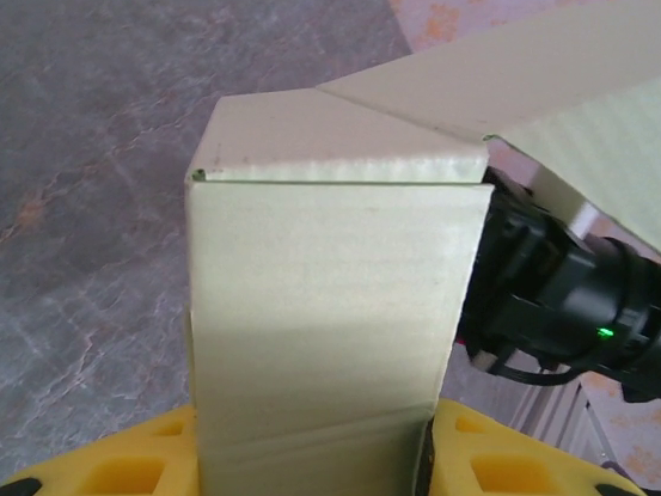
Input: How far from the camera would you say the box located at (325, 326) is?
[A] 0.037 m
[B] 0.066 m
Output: B
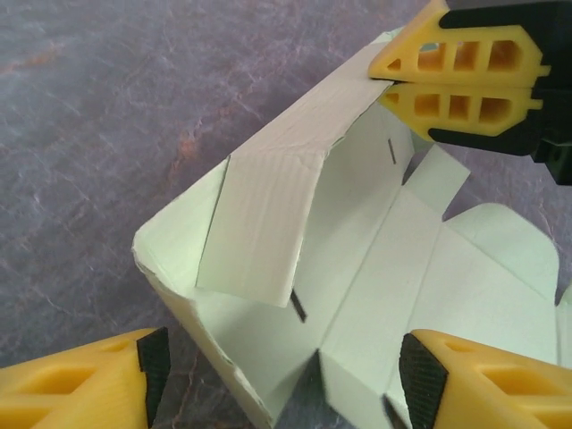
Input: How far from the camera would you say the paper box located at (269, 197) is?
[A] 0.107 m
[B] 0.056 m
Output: A
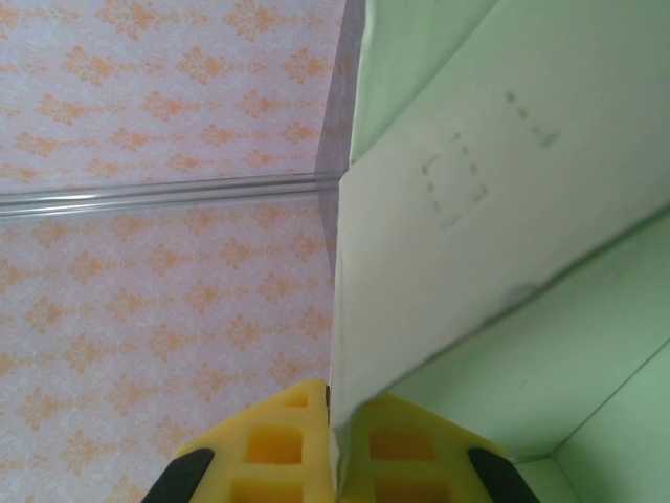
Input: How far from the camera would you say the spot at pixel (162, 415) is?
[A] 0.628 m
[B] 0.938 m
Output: A
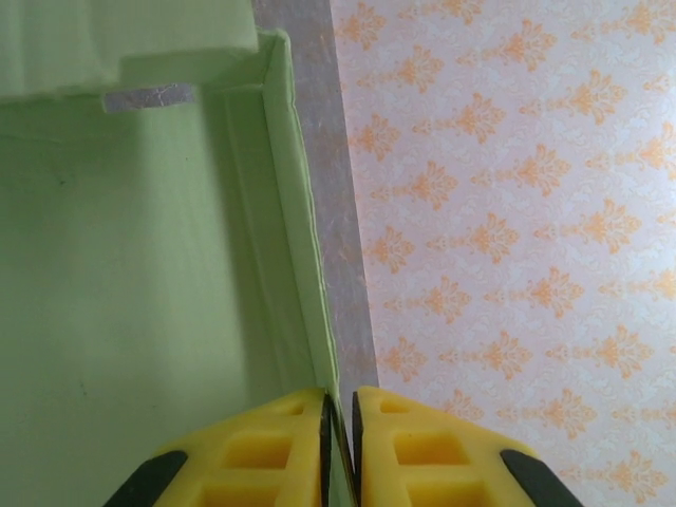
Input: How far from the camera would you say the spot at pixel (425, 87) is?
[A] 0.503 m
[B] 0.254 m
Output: A
